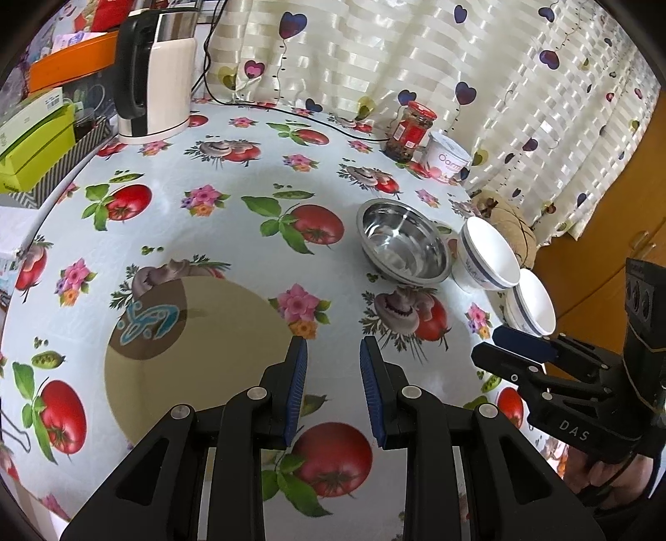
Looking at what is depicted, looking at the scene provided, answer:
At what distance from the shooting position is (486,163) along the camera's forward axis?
604 millimetres

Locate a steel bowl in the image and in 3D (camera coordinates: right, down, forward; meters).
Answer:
[401,243], at (0.091, -0.047, 0.323)

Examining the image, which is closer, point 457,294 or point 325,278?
point 325,278

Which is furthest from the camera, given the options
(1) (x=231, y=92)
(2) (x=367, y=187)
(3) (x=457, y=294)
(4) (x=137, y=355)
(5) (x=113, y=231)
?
(1) (x=231, y=92)

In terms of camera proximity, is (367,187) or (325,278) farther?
(367,187)

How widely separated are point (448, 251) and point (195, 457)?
1.051 ft

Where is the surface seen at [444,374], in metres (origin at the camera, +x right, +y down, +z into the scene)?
(0.123, 0.103, 0.244)

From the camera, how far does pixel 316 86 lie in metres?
0.451

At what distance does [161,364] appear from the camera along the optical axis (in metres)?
0.148

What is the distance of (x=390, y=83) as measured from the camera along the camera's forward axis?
0.439 meters

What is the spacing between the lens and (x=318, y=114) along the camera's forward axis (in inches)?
20.59

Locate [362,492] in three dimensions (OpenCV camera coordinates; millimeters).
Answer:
(26, 176, 155)

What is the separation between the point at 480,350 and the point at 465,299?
7.53 inches

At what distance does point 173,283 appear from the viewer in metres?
0.171

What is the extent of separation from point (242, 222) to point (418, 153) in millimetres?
519

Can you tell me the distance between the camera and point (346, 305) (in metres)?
0.254

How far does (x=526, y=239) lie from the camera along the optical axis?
2.076ft

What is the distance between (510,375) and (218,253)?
269 mm
